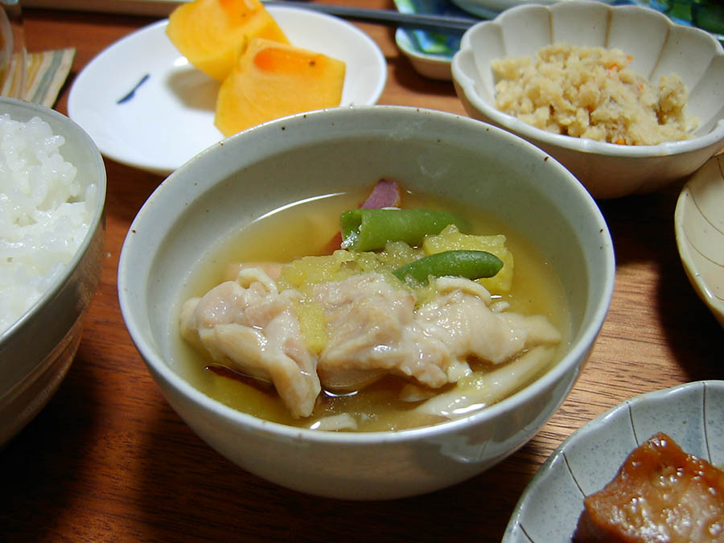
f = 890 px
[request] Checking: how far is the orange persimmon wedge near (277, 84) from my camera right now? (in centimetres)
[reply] 32.8 centimetres
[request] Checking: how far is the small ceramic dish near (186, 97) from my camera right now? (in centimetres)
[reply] 35.8 centimetres
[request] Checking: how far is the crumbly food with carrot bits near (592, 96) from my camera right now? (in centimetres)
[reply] 29.0 centimetres
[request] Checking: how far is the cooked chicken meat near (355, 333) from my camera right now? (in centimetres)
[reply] 21.8 centimetres
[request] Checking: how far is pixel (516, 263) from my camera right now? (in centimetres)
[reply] 24.8 centimetres
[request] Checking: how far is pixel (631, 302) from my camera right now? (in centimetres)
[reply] 26.6 centimetres
